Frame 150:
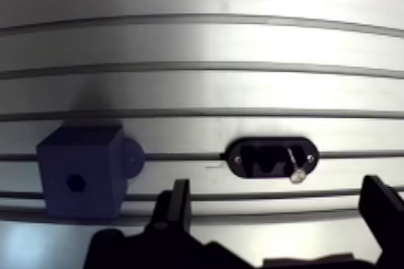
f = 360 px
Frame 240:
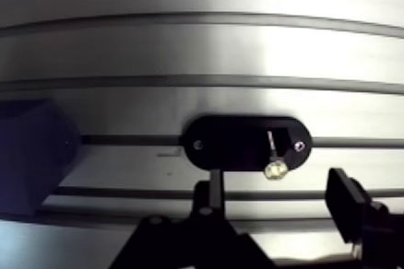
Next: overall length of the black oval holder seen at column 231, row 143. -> From one end to the other, the black oval holder seen at column 231, row 143 is roughly 4.1 inches.
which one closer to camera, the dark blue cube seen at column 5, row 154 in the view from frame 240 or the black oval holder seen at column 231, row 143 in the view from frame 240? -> Weighing the dark blue cube seen at column 5, row 154 in the view from frame 240 against the black oval holder seen at column 231, row 143 in the view from frame 240 for camera distance, the nearer is the dark blue cube.
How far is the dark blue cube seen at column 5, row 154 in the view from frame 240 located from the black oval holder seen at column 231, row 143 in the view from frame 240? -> The direct distance between the dark blue cube seen at column 5, row 154 in the view from frame 240 and the black oval holder seen at column 231, row 143 in the view from frame 240 works out to 6.8 inches.
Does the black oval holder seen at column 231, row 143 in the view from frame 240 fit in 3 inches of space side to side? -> yes
